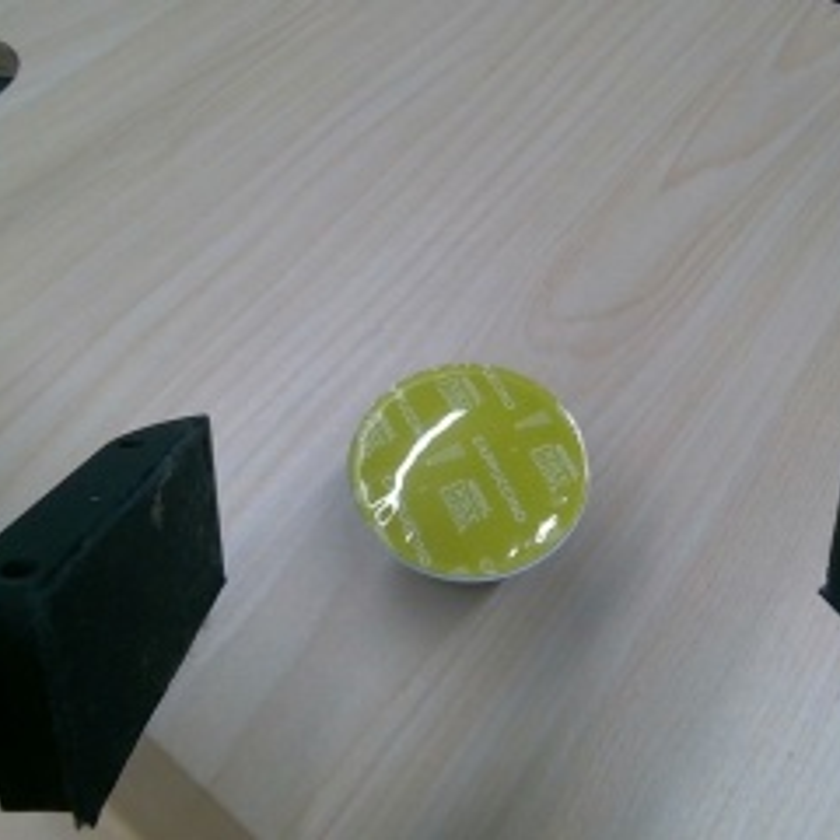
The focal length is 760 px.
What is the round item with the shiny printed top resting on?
A light wood-grain surface.
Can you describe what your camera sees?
I see a pale wood-grain surface with a small round container on it, sealed with a shiny yellow-green lid that has pale printing. Dark gripper fingers show at the left and right edges of the view. A small part of something dark is also cut off at the upper left edge.
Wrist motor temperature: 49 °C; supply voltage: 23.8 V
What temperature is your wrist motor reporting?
49 °C
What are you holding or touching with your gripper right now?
Nothing; the gripper is open.
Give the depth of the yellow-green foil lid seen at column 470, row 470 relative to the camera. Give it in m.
0.168 metres
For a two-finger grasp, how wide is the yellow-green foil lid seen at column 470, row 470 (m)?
0.052 metres
